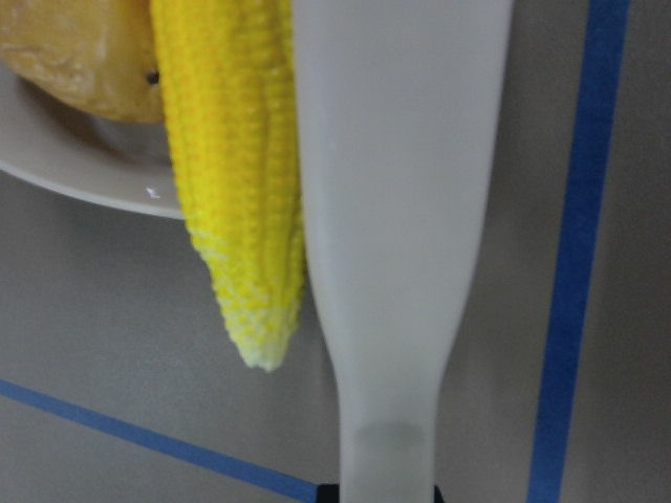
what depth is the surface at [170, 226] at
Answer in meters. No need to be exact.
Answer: 0.21 meters
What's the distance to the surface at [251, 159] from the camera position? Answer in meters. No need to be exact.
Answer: 0.12 meters
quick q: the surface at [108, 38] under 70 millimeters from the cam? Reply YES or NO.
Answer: NO
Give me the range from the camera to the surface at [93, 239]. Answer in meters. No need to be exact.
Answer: 0.23 meters
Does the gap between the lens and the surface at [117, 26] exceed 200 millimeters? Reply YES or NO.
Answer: NO
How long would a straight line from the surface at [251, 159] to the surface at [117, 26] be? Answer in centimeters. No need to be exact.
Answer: 6 centimeters
